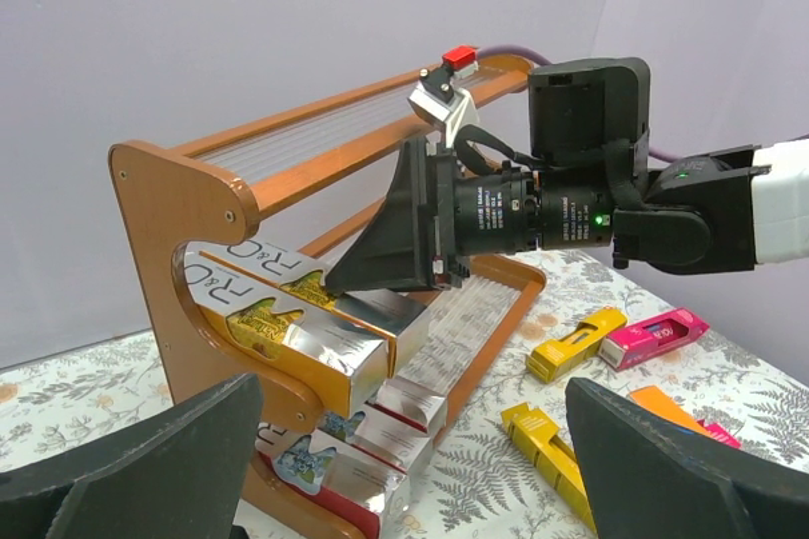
Measure the sideways offset of the silver-and-gold toothpaste carton @ (337, 356) from the jaws. Tell me briefly. Approximately 5 centimeters to the left.
Moving forward 22 centimeters along where it's aimed, does the hand stay short of the silver-and-gold toothpaste carton @ (337, 356)? True or false? false
